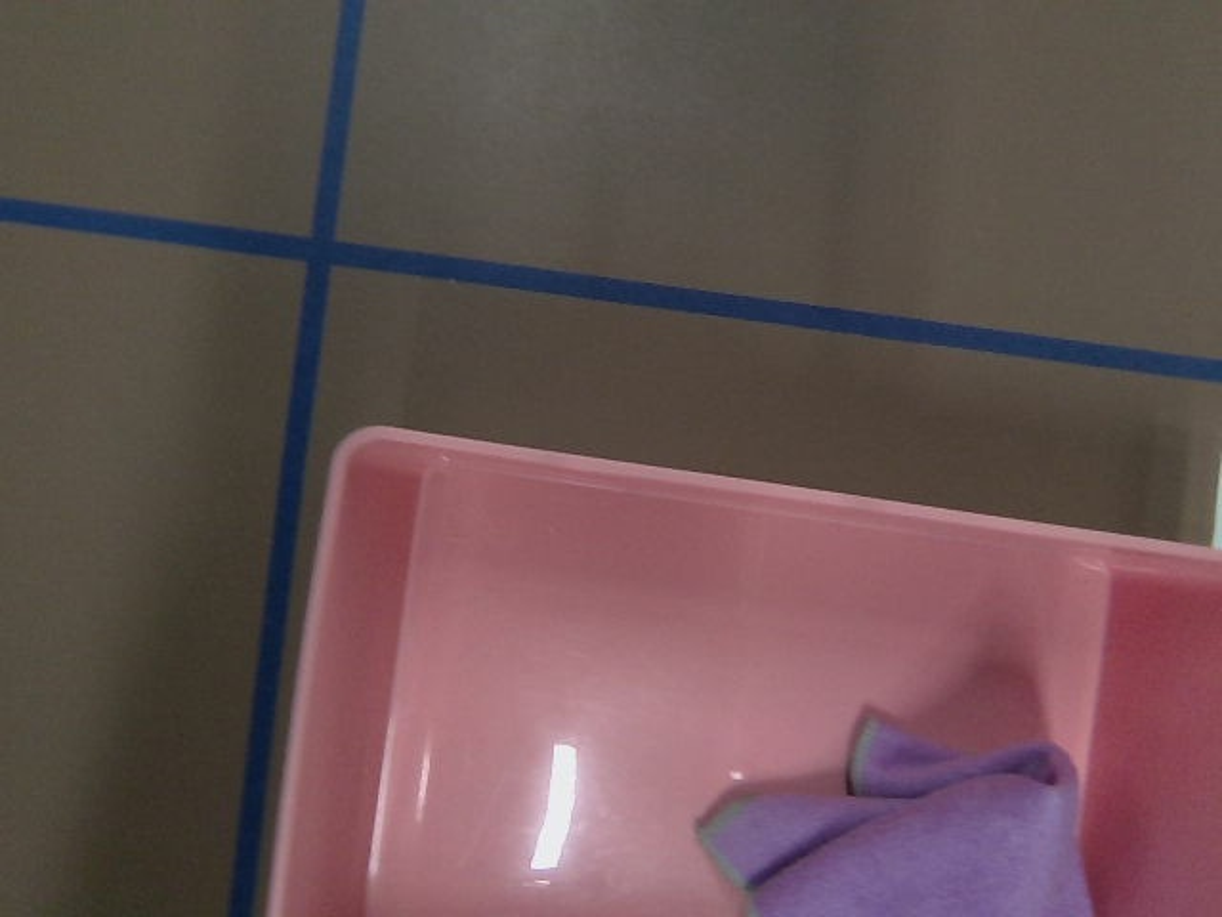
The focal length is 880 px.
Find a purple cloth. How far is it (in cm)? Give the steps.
Pixel: (915, 841)
Edges: (707, 813), (1079, 813)
Apparent span = 1079 − 707 = 372 px
True span ≈ 14.3 cm
Depth = focal length × true span ÷ apparent span = 880 × 14.3 ÷ 372 = 33.8 cm
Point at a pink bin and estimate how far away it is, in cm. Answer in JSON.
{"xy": [573, 671], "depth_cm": 37.7}
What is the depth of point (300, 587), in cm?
37.7
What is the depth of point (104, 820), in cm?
37.4
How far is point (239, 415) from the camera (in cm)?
37.7
